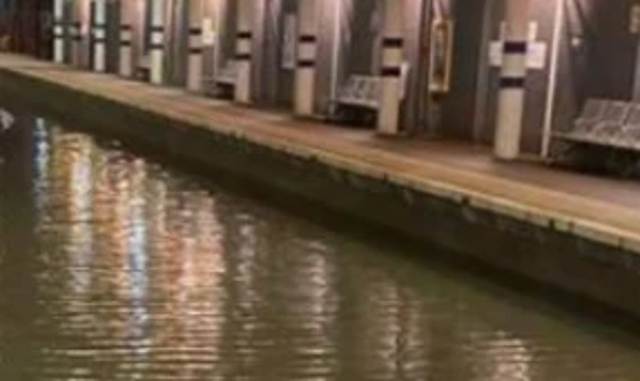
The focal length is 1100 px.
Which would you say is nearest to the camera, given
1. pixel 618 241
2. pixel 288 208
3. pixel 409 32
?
pixel 618 241

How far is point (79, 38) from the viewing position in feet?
94.5

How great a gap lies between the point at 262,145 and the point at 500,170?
301cm

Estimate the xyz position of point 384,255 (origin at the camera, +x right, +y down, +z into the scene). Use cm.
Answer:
(49, 50, 861)

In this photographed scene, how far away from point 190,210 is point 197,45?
31.8 feet

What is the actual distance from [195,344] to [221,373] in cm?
50

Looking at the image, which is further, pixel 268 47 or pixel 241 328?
pixel 268 47

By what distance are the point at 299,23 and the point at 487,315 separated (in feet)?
29.3

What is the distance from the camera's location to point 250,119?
14461mm

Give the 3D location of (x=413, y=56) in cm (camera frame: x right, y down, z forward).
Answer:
(111, -161, 1339)

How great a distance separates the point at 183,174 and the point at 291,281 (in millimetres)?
5279

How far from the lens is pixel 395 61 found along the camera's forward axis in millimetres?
12731

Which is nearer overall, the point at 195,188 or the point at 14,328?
the point at 14,328

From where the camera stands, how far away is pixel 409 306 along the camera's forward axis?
7.08 metres

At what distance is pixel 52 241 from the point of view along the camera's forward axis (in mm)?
8279

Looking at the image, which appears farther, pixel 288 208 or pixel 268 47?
pixel 268 47

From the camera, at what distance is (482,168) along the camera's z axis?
32.5ft

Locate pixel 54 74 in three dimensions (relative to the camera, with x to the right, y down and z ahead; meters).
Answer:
(-5.88, -2.57, 23.84)

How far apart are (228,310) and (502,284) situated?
212 cm

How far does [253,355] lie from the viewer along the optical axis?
5786 millimetres

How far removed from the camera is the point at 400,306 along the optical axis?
23.2 feet

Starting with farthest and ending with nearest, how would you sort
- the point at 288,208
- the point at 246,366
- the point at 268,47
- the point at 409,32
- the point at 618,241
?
1. the point at 268,47
2. the point at 409,32
3. the point at 288,208
4. the point at 618,241
5. the point at 246,366

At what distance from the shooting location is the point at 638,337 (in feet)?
21.7
